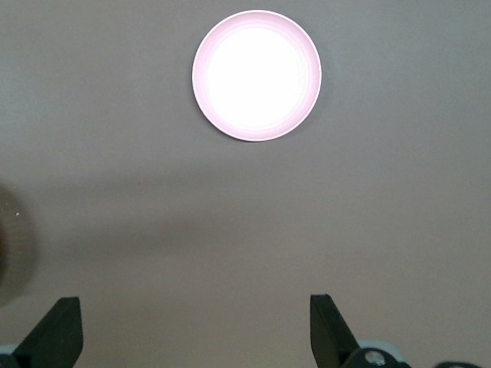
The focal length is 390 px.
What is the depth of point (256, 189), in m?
0.64
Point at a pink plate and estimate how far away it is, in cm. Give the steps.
Position in the image: (256, 68)
Endpoints: (256, 10), (256, 140)
Size in pixels = 140 − 10 = 130 px
Physical size ≈ 19.8 cm
Depth = focal length × physical size ÷ size in pixels = 390 × 19.8 ÷ 130 = 59.4 cm
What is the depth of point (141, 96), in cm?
62.7
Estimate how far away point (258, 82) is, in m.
0.61
